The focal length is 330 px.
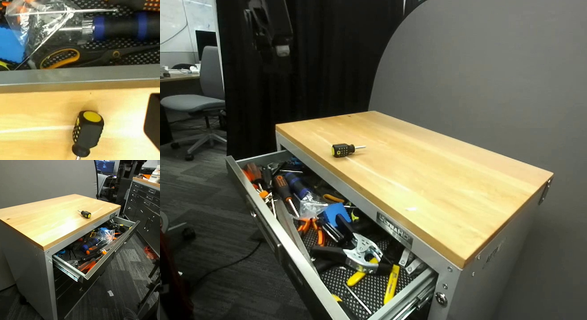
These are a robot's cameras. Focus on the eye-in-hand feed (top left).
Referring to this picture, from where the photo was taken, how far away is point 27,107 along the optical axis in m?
0.451

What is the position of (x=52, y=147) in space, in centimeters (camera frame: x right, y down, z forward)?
(-4.2, 10.2, 48.5)

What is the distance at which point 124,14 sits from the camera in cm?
53.7

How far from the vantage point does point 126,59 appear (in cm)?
57.0

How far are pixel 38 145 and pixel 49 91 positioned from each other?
91 mm

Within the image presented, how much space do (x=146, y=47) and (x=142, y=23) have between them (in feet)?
0.164

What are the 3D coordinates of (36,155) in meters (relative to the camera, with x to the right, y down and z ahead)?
(-0.066, 0.116, 0.489)

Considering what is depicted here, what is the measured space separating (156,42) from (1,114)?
0.281m

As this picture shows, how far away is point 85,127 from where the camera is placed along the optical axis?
43.6 centimetres

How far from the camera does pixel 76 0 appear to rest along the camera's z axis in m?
0.512

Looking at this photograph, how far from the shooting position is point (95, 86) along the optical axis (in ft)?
1.507

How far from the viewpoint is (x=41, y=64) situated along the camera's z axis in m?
0.527

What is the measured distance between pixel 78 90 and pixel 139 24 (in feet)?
0.504

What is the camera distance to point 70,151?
49.1cm

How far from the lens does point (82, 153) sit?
46.8 cm

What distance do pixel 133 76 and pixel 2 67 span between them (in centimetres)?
20.3

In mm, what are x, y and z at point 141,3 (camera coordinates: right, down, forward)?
(88, -113, 519)

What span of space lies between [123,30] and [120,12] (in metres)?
0.030
